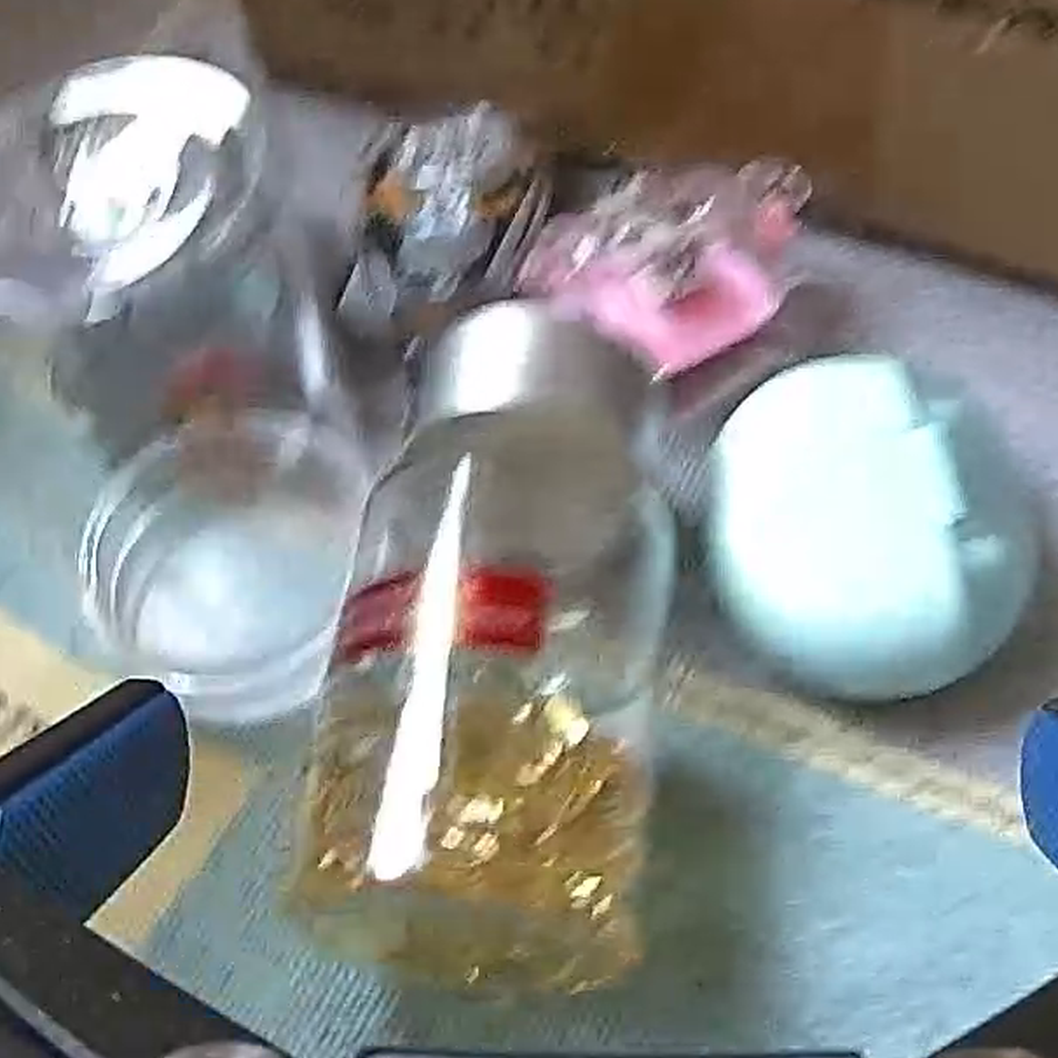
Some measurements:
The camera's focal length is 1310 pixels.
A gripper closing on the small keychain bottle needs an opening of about 37 millimeters.
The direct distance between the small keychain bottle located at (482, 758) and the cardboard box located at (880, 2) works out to 145 millimeters.
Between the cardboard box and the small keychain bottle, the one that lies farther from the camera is the cardboard box.
